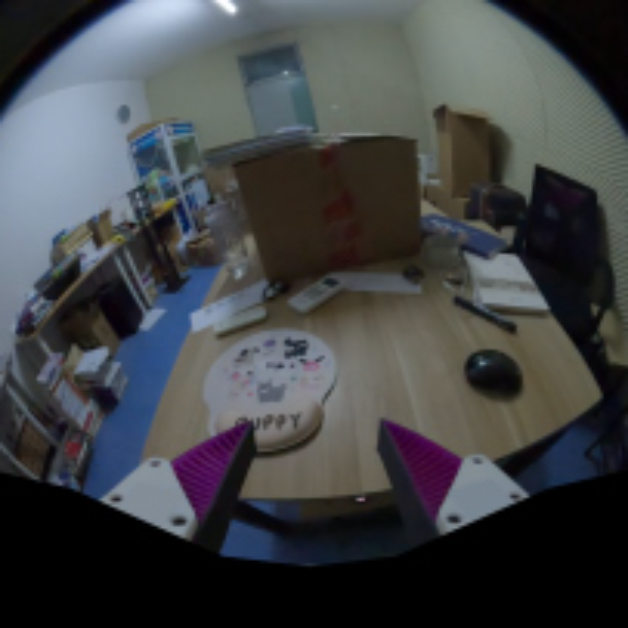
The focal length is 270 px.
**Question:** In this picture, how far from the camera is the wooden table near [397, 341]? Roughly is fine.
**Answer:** 45 centimetres.

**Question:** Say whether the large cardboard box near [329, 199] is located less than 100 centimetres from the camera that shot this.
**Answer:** Yes.

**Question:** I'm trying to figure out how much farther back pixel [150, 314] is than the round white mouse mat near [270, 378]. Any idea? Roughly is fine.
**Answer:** 181 centimetres.

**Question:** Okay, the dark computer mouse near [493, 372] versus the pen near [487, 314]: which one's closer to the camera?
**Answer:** The dark computer mouse.

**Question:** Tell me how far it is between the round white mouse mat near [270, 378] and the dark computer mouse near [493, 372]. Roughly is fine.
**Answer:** 35 centimetres.

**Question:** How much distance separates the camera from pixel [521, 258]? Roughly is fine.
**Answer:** 108 centimetres.

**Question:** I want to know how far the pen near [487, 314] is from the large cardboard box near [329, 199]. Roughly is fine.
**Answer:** 41 centimetres.

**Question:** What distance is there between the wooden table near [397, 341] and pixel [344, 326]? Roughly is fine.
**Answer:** 11 centimetres.

